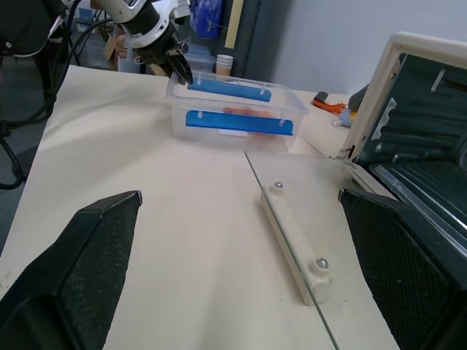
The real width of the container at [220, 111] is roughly 7.2 inches.
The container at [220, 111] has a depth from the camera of 15.1 inches.
